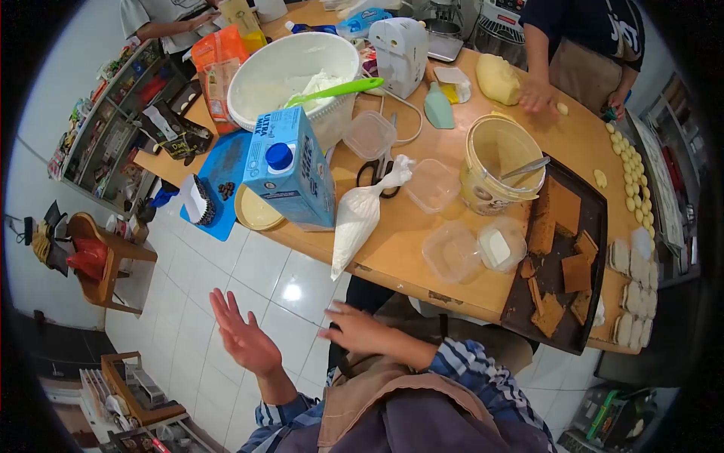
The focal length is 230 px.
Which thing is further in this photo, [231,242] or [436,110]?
[231,242]

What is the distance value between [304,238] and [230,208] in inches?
6.98

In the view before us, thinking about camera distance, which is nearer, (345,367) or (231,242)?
(345,367)

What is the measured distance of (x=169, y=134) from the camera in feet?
1.313

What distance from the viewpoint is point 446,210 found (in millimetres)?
372

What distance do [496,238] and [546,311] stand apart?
0.548ft

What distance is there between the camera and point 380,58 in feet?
1.229

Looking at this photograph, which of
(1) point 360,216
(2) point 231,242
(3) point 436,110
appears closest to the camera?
(1) point 360,216

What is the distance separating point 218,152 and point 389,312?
0.590 metres

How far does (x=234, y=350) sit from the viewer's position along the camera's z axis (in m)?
0.233

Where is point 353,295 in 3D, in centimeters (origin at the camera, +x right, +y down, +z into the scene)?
(-2.4, 18.2, 61.3)

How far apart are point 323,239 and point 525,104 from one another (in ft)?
1.659

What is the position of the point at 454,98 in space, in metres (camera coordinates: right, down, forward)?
(0.208, -0.292, 0.432)

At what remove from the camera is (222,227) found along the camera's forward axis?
1.338 ft

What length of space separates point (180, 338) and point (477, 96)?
1.848 metres

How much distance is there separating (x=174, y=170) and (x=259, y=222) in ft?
1.290

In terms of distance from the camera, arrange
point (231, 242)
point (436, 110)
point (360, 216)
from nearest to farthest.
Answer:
point (360, 216) → point (436, 110) → point (231, 242)

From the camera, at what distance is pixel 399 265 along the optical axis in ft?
1.186

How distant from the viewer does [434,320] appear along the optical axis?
0.566 m

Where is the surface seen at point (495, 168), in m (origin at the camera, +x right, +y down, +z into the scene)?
(0.254, -0.113, 0.380)

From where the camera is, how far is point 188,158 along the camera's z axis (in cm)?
49.0

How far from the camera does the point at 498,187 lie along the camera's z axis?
0.255 metres
